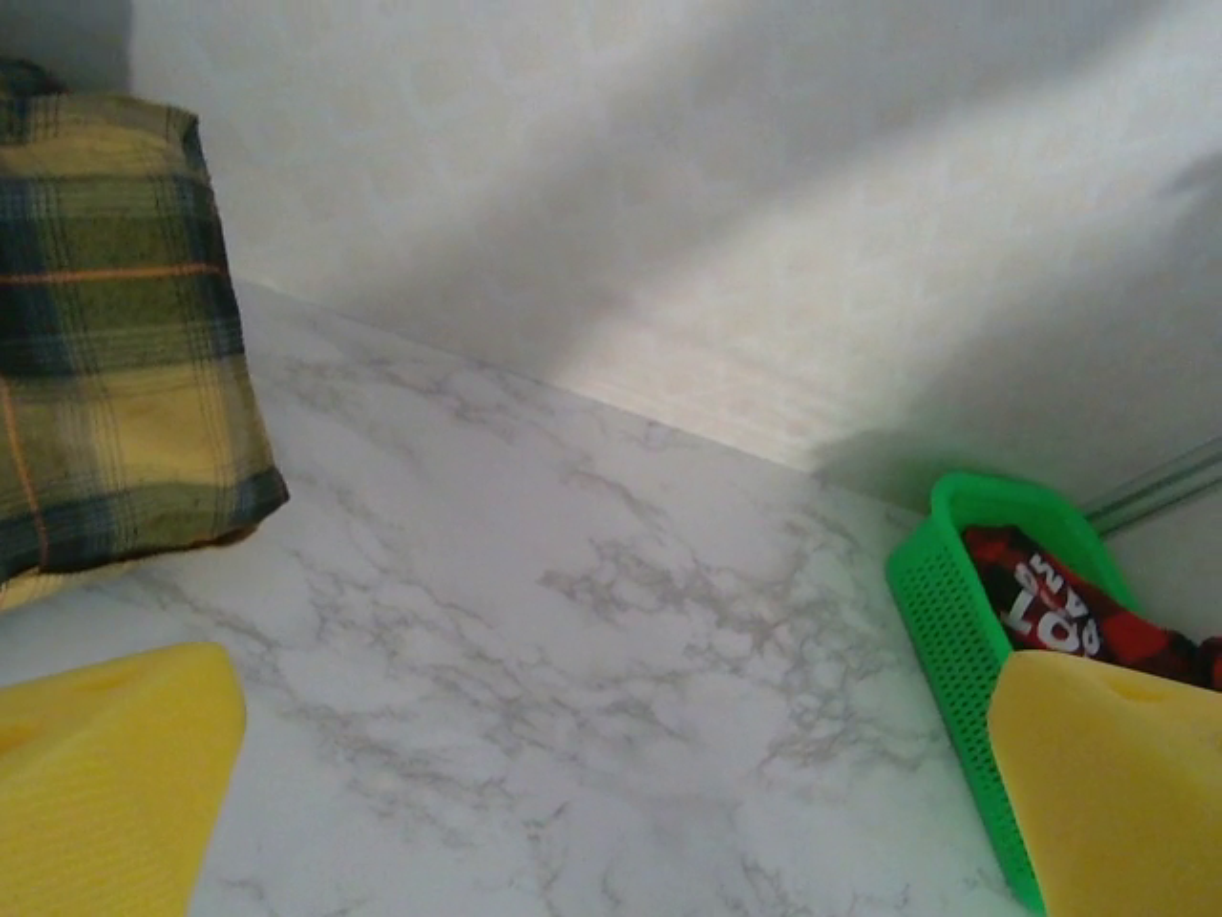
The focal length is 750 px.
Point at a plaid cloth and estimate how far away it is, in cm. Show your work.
Position in the image: (134, 440)
Opposite edges: (143, 102), (143, 556)
Apparent size = 556 − 102 = 454 px
True size ≈ 19.0 cm
Depth = focal length × true size ÷ apparent size = 750 × 19.0 ÷ 454 = 31.4 cm
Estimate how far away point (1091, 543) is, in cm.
73.6
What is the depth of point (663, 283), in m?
0.50
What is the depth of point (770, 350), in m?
0.56
